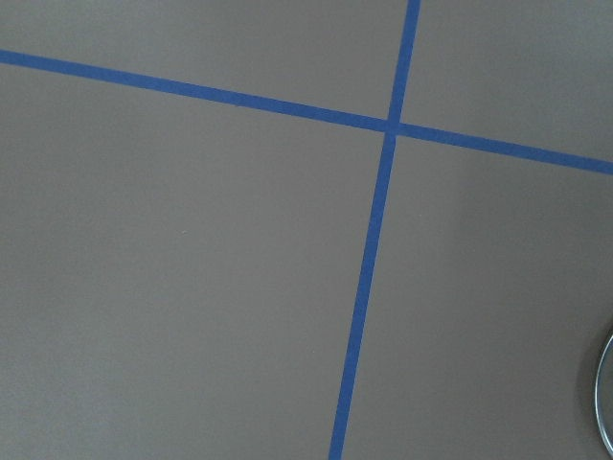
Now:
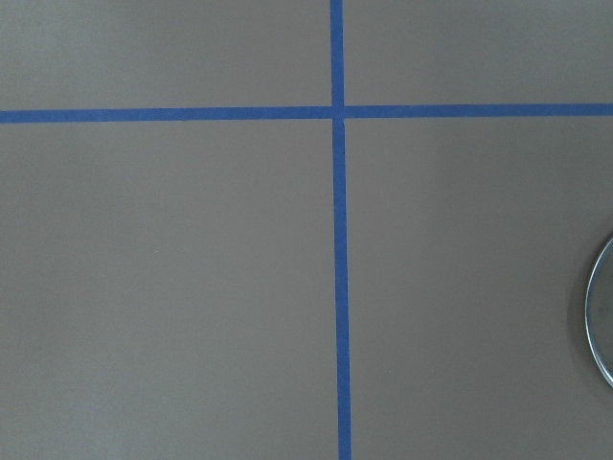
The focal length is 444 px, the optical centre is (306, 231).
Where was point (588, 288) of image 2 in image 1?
[603, 355]
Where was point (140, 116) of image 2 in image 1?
[194, 92]
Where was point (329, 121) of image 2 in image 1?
[382, 134]
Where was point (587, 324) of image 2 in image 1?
[597, 386]
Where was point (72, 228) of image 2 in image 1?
[103, 191]
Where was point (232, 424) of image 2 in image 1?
[225, 418]
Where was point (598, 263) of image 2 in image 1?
out of view
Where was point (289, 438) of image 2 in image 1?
[280, 443]
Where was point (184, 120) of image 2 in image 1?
[237, 105]
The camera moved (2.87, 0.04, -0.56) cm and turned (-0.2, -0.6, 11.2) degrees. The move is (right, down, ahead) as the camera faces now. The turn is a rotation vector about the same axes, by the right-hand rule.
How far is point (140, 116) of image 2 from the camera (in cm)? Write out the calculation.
Match in image 1: (194, 92)
Lens distortion: small
With the camera's turn undone = (194, 92) rotated by (0.2, 0.6, -11.2) degrees = (174, 115)
Shift in x = 174 − 140 = 34 px
Pixels from centre = 174 − 306 = -132 px
Depth = (focal length × move right − pixels from centre × move ahead) ÷ shift = (444 × 2.87 − (-132) × (-0.56)) ÷ 34 = (1274.28 − 73.92) ÷ 34 = 1200.36 ÷ 34 = 35.3 cm
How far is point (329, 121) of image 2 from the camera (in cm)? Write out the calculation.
Match in image 1: (382, 134)
Lens distortion: small
With the camera's turn undone = (382, 134) rotated by (0.2, 0.6, -11.2) degrees = (366, 119)
Shift in x = 366 − 329 = 37 px
Pixels from centre = 366 − 306 = 60 px
Depth = (focal length × move right − pixels from centre × move ahead) ÷ shift = (444 × 2.87 − 60 × (-0.56)) ÷ 37 = (1274.28 − (-33.6)) ÷ 37 = 1307.88 ÷ 37 = 35.3 cm
